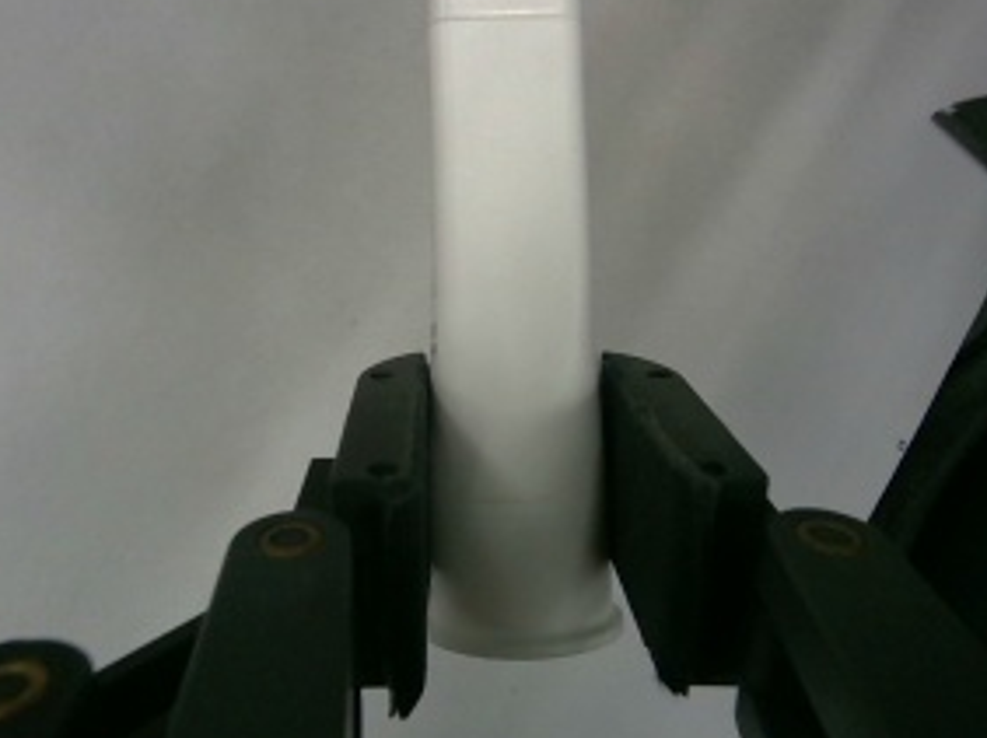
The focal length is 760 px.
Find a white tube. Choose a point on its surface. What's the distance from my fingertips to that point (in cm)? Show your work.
Where the fingertips would meet: pixel (516, 414), depth ≈ 11.4 cm
White tube: pixel (519, 599), depth ≈ 7.7 cm
Forward = object depth − fingertip depth = 7.7 − 11.4 = -3.7 cm
Right of the fingertips ≈ -0.3 cm
Down from the fingertips ≈ 1.7 cm
Straight-line distance = √(forward² + right² + down²) = √((-3.7)² + (-0.3)² + 1.7²) = 4.1 cm
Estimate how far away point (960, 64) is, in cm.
21.2
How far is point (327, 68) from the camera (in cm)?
18.6
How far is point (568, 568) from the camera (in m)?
0.078
